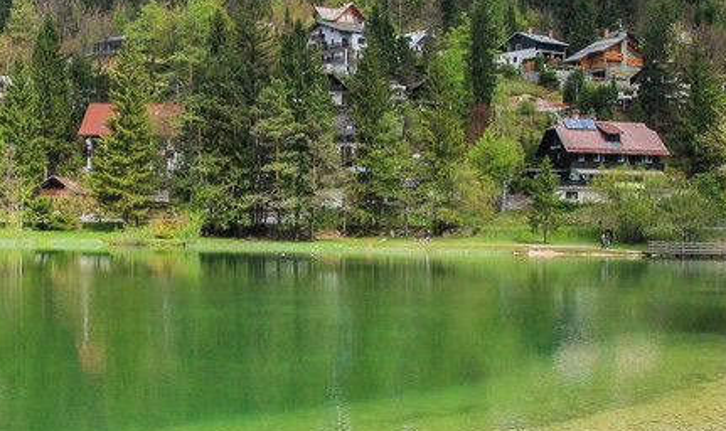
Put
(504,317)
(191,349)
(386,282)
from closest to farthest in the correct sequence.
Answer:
(191,349), (504,317), (386,282)

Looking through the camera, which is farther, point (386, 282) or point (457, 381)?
point (386, 282)

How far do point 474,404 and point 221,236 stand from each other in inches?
2291

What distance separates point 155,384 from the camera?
22.5 m

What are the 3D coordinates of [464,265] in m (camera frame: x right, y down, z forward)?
(5.89, 2.91, 62.27)

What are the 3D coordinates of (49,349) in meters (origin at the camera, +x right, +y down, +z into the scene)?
(-8.26, 3.52, 26.57)

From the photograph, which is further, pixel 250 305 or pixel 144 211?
pixel 144 211

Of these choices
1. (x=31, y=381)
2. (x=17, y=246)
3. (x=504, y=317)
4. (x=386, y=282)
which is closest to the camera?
(x=31, y=381)

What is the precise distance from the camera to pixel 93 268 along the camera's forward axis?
54.7 metres

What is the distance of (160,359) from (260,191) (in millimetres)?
50856

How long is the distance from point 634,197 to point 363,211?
19.7 metres

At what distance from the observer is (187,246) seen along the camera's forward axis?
239ft

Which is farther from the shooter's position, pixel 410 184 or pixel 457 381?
pixel 410 184

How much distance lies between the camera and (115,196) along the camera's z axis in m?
76.2

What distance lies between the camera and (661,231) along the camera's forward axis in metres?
76.5

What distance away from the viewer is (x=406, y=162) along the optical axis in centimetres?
7809

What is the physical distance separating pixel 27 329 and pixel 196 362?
7.44 meters

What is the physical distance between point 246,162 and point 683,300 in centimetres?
4090

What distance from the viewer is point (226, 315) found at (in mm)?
35064

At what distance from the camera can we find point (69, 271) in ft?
170

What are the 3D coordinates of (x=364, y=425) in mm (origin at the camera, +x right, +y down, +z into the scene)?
(-11, 3802, 19003)

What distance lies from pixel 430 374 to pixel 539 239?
5453 cm

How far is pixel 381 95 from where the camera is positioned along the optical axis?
79930 mm
